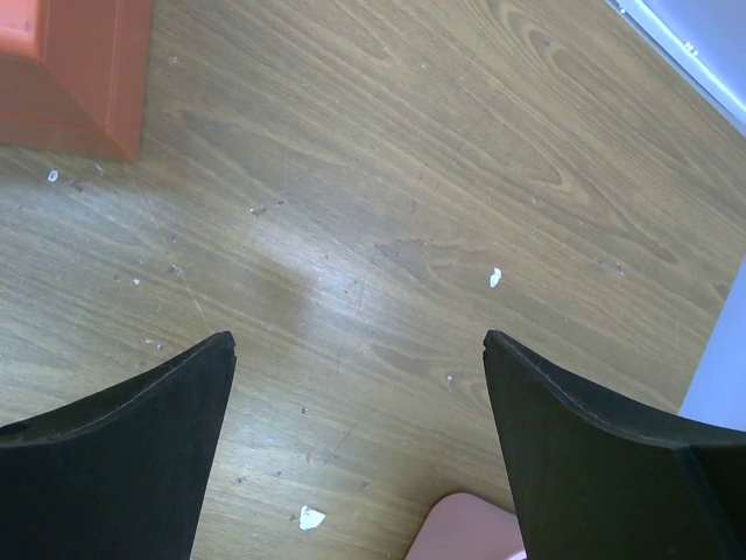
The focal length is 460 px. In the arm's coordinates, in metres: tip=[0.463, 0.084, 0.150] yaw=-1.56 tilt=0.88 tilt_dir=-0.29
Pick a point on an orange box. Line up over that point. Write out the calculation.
Orange box: at (82, 70)
Spot straight below the gripper: (290, 308)
Gap right in the picture ≈ -0.080 m
Gap up in the picture ≈ 0.084 m
Picture right, in the arm's axes = (cos(yaw), sin(yaw)) = (cos(-1.56), sin(-1.56)) = (0.011, -1.000)
Picture up, in the arm's axes = (-sin(yaw), cos(yaw)) = (1.000, 0.011)
Move = gap right × picture right + gap up × picture up = -0.080 × (0.011, -1.000) + 0.084 × (1.000, 0.011) = (0.083, 0.081) m
Target = tip + move = (0.463, 0.084) + (0.083, 0.081) = (0.546, 0.165) m
Distance to move = √(0.083² + 0.081²) = 0.116 m
Lined up before the move (within 0.02 m)? 0.116 ≥ 0.02, so no
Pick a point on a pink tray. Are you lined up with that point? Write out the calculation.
Pink tray: at (461, 531)
Spot straight below the gripper: (290, 308)
Gap right in the picture ≈ 0.098 m
Gap up in the picture ≈ -0.141 m
Picture right, in the arm's axes = (cos(yaw), sin(yaw)) = (cos(-1.56), sin(-1.56)) = (0.011, -1.000)
Picture up, in the arm's axes = (-sin(yaw), cos(yaw)) = (1.000, 0.011)
Move = gap right × picture right + gap up × picture up = 0.098 × (0.011, -1.000) + (-0.141) × (1.000, 0.011) = (-0.140, -0.100) m
Target = tip + move = (0.463, 0.084) + (-0.140, -0.100) = (0.323, -0.016) m
Distance to move = √((-0.140)² + (-0.100)²) = 0.172 m
Lined up (within 0.02 m)? 0.172 ≥ 0.02, so no
